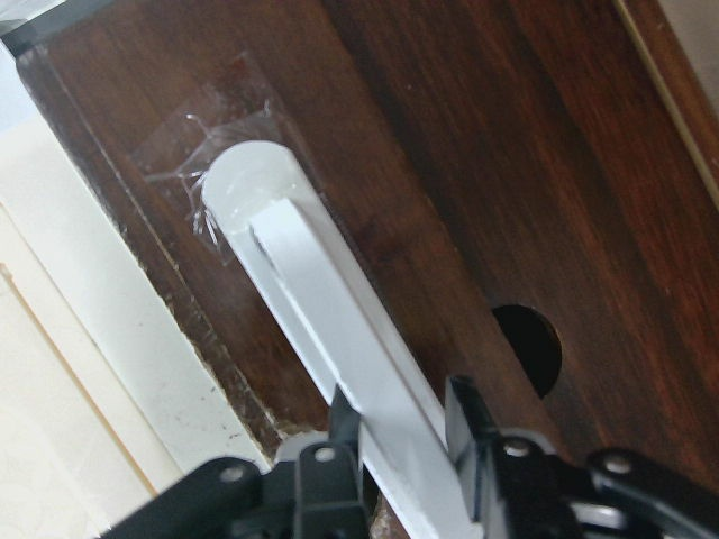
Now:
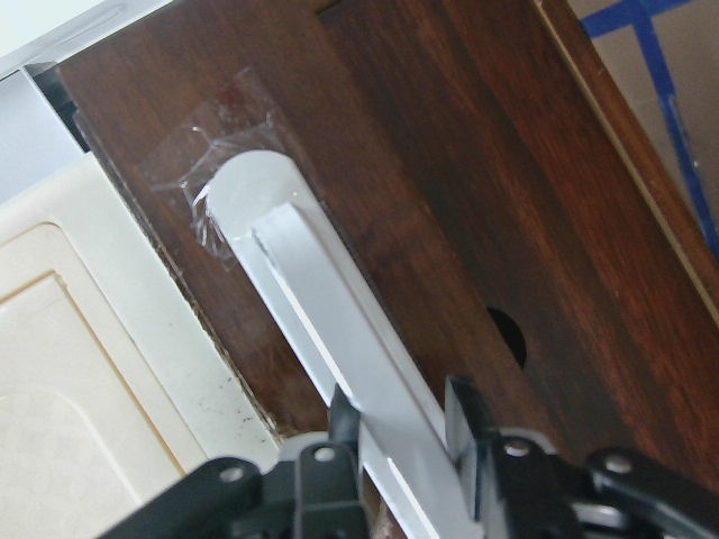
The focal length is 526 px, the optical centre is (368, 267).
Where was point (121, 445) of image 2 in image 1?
[84, 467]
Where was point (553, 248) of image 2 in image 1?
[597, 237]
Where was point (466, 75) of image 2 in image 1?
[502, 26]
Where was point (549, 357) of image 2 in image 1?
[589, 364]
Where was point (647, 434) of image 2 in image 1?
[694, 449]
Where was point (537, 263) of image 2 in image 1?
[578, 254]
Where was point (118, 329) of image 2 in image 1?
[77, 330]
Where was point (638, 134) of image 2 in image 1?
[700, 102]
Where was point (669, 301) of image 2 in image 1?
out of view
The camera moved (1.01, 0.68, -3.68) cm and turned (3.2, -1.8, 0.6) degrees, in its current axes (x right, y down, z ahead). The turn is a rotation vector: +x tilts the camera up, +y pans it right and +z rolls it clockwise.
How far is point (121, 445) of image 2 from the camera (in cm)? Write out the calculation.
Same point in image 1: (84, 467)
Lens distortion: small
With the camera's turn undone = (84, 467) rotated by (-3.2, 1.8, -0.6) degrees = (101, 501)
Shift in y = 501 - 445 = 56 px
Pixels from centre = 501 - 267 = 234 px
Depth = (focal length * move down - pixels from centre * move ahead) / shift = (526 * 0.68 - 234 * (-3.68)) / 56 = (357.68 - (-861.12)) / 56 = 1218.8 / 56 = 21.8 cm
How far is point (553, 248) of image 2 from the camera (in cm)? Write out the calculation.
Same point in image 1: (597, 237)
Lens distortion: small
With the camera's turn undone = (597, 237) rotated by (-3.2, 1.8, -0.6) degrees = (616, 264)
Shift in x = 616 - 553 = 63 px
Pixels from centre = 616 - 368 = 248 px
Depth = (focal length * move right - pixels from centre * move ahead) / shift = (526 * 1.01 - 248 * (-3.68)) / 63 = (531.26 - (-912.64)) / 63 = 1443.9 / 63 = 22.9 cm
